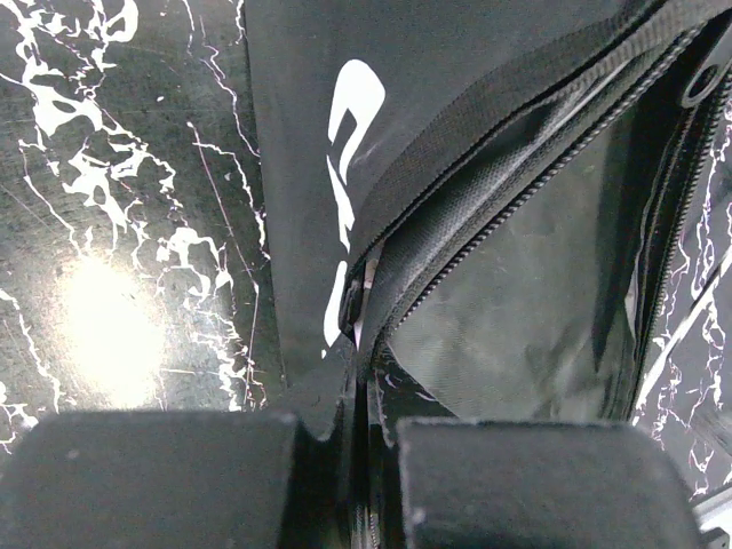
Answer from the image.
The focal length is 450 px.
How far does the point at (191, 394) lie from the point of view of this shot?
0.264 m
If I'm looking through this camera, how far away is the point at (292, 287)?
0.264 m
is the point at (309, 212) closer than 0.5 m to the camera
Yes
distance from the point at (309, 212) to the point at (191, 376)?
0.119 m
